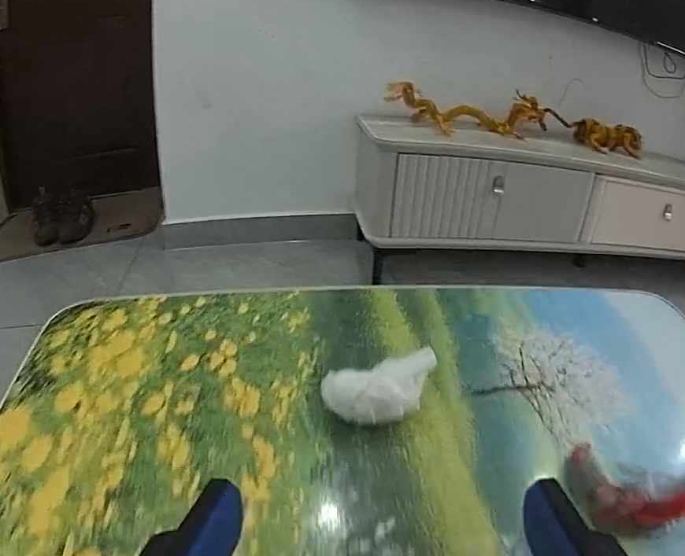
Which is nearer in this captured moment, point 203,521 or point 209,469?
point 203,521

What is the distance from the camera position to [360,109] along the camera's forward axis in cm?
137.6

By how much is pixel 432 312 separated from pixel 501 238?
3.292 ft

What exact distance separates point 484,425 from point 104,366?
26.1 centimetres

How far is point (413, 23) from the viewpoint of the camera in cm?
125.4

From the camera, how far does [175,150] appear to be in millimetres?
1385

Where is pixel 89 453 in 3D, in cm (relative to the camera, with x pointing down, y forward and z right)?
(9.7, 24.4, -15.2)

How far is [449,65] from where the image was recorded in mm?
1324

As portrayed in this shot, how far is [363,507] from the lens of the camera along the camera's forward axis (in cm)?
22.1

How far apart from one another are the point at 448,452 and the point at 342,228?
132.7 cm

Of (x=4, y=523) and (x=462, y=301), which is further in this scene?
(x=462, y=301)

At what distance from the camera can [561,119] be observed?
1.31 meters

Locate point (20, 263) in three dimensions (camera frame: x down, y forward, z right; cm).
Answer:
(-10.3, 148.7, -117.4)

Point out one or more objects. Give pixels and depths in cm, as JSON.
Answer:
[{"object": "crumpled white paper wad", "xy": [379, 389], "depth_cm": 25.7}]

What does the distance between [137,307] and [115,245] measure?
4.409 ft

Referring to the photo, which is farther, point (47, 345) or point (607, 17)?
point (607, 17)

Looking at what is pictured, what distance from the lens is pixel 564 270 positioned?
146.3 cm

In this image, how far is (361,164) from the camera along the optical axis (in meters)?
1.37
